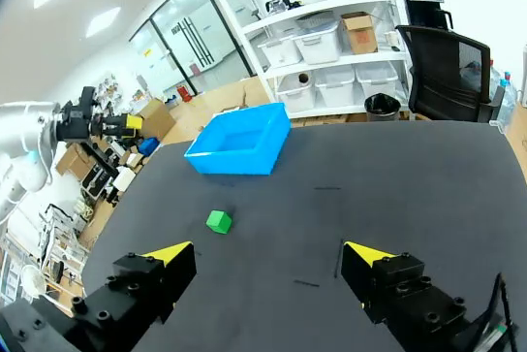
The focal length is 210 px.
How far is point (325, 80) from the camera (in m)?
1.451
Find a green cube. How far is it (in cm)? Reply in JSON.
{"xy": [218, 222], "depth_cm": 33.9}
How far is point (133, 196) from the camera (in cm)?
60.5
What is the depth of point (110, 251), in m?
0.457
